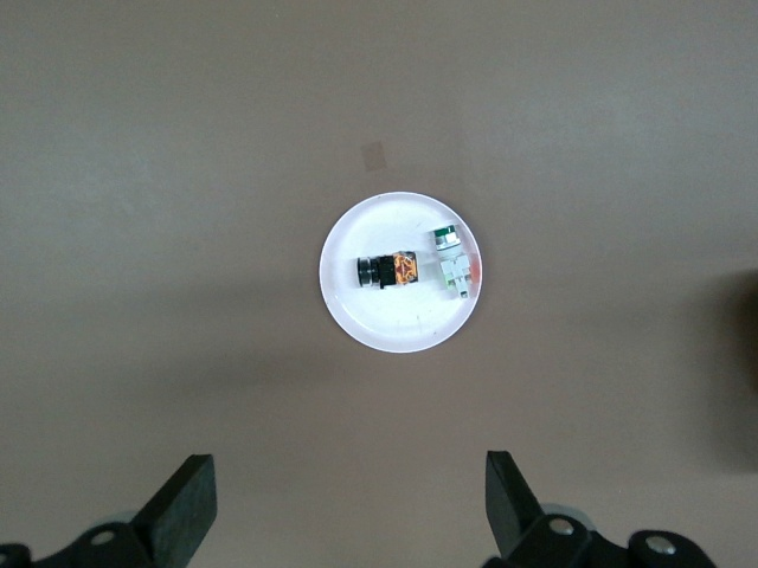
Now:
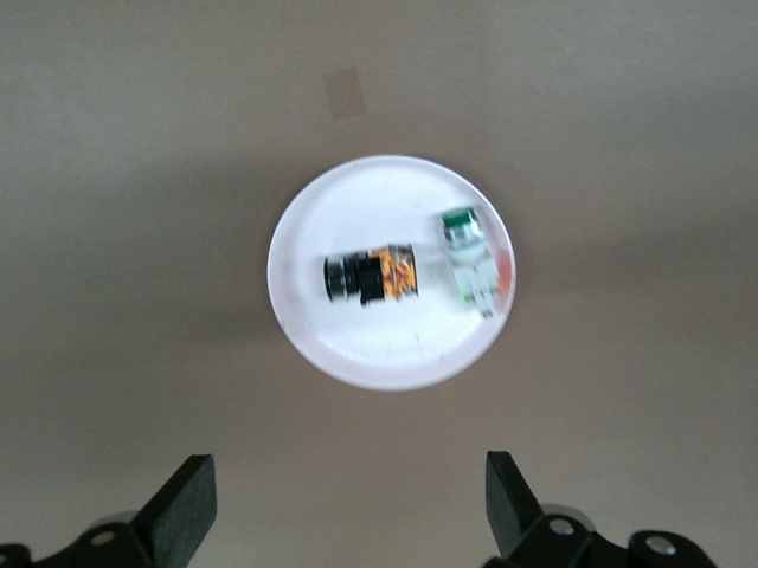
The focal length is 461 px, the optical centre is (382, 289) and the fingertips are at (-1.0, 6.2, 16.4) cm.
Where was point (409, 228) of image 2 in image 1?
[412, 241]
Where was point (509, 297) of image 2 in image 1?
[479, 286]
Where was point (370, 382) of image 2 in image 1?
[384, 347]
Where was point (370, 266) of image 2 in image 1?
[387, 261]
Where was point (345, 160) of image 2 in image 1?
[372, 195]
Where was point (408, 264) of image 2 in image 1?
[411, 260]
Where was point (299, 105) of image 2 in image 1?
[345, 163]
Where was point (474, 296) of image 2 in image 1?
[454, 280]
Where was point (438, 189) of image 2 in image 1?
[432, 215]
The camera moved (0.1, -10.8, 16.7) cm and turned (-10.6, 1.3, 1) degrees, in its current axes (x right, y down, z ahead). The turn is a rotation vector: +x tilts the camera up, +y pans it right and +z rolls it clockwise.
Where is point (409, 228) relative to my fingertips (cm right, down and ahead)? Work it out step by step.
In image 1: (412, 241)
Lens distortion: small
Without the rotation = (412, 241) rotated by (10.6, -1.3, -1) degrees = (401, 152)
Shift in y = 152 - 228 = -76 px
Pixels from centre = 152 - 289 = -137 px
Depth = (focal length * move down - pixels from centre * move ahead) / shift = (461 * (-10.8) - (-137) * 16.7) / (-76) = (-4978.8 - (-2287.9)) / (-76) = -2690.9 / (-76) = 35.4 cm
Right of the camera = (x - centre x) * depth / focal length = (409 - 382) * 35.4 / 461 = 2.1 cm
Down from the camera = (y - centre y) * depth / focal length = (228 - 289) * 35.4 / 461 = -4.7 cm
Offset = (right, down, depth) - fingertips = (2.1, -4.7, 35.4) - (-1.0, 6.2, 16.4) = (3.1, -10.9, 19.0) cm
Would closing now pinch that exact spot? no
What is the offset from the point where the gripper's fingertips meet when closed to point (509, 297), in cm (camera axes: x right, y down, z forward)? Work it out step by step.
In image 1: (479, 286)
Lens distortion: small
Without the rotation = (479, 286) rotated by (10.6, -1.3, -1) degrees = (469, 198)
Shift in y = 198 - 297 = -99 px
Pixels from centre = 198 - 289 = -91 px
Depth = (focal length * move down - pixels from centre * move ahead) / shift = (461 * (-10.8) - (-91) * 16.7) / (-99) = (-4978.8 - (-1519.7)) / (-99) = -3459.1 / (-99) = 34.9 cm
Right of the camera = (x - centre x) * depth / focal length = (509 - 382) * 34.9 / 461 = 9.6 cm
Down from the camera = (y - centre y) * depth / focal length = (297 - 289) * 34.9 / 461 = 0.6 cm
Offset = (right, down, depth) - fingertips = (9.6, 0.6, 34.9) - (-1.0, 6.2, 16.4) = (10.6, -5.6, 18.5) cm
Would closing now pinch that exact spot? no
